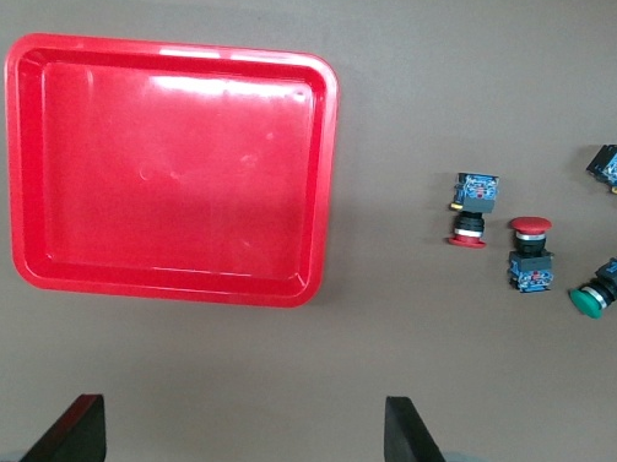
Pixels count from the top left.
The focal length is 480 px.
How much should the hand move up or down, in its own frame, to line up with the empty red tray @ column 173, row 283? 32 millimetres down
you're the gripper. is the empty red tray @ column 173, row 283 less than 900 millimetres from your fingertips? Yes
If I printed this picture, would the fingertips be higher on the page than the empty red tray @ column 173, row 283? No
